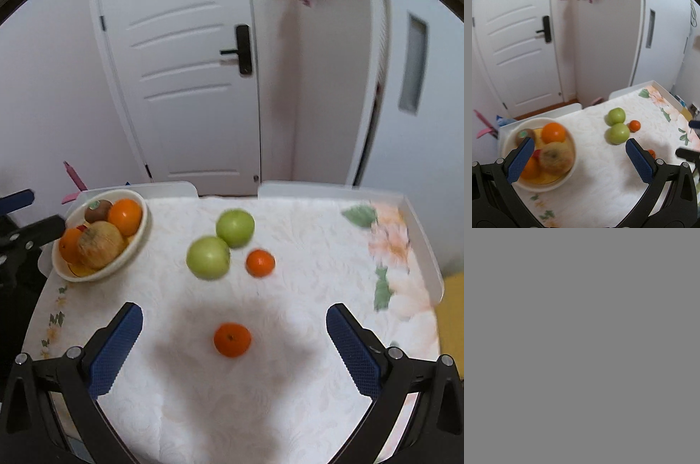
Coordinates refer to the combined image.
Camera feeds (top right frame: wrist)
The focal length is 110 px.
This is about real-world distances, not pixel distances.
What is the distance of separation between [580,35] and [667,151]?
93.0 centimetres

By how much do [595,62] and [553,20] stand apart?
57.9cm

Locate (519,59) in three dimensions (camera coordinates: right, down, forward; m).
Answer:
(-0.625, -0.505, 0.776)

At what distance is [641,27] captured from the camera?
27.3cm

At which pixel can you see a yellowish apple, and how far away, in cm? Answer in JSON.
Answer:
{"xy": [556, 158], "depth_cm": 18.0}

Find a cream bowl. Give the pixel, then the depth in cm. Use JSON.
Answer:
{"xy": [561, 179], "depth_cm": 19.1}

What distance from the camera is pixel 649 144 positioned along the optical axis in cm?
26.3

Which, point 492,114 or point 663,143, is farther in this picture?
point 492,114

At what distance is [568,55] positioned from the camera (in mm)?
981

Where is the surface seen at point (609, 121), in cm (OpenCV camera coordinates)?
(7.0, 2.3, 31.8)

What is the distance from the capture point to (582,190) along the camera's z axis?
7.62 inches

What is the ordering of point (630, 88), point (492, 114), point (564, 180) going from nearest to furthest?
1. point (564, 180)
2. point (630, 88)
3. point (492, 114)

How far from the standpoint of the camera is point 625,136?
24.7cm

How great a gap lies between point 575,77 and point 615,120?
1037 mm

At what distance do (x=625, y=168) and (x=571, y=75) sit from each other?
3.771 feet

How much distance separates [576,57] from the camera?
97.5cm

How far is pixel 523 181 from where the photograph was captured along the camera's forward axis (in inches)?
7.02

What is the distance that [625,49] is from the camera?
40.0 cm

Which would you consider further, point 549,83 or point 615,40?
point 549,83
